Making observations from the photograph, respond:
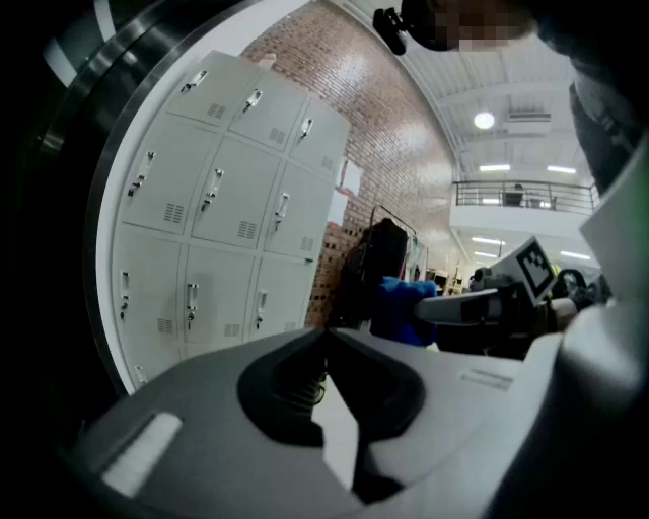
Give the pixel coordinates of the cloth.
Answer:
(406, 310)

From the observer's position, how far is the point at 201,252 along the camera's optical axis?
0.484m

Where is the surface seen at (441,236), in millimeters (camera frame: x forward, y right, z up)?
(2690, 2361, 411)

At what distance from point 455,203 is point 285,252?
13.462ft

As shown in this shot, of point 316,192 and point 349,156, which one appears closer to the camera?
point 316,192

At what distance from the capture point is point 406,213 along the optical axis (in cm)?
186.2

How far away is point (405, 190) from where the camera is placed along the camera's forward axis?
179.4cm

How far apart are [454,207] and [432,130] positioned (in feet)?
5.899

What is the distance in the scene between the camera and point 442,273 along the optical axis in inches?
71.91

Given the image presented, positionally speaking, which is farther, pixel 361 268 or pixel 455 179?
pixel 455 179

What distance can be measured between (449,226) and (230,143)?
406.2 centimetres

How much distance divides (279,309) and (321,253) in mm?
648

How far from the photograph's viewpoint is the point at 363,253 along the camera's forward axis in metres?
1.145

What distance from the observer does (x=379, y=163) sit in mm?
1492

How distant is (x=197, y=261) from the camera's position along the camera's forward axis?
0.477m

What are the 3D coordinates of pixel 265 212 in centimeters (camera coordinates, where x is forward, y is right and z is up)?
(60.4, -25.6, 18.7)

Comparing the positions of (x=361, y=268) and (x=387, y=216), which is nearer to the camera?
(x=361, y=268)

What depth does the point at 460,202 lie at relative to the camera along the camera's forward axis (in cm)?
281.2
